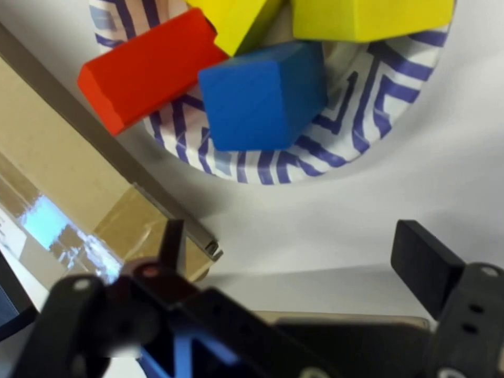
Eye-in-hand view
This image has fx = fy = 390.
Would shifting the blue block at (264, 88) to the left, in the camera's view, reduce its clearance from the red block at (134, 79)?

yes

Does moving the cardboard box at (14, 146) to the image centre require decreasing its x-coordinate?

no

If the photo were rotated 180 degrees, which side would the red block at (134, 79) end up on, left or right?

right

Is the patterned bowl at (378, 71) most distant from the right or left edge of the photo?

left

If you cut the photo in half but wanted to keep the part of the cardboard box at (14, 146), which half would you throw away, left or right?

right

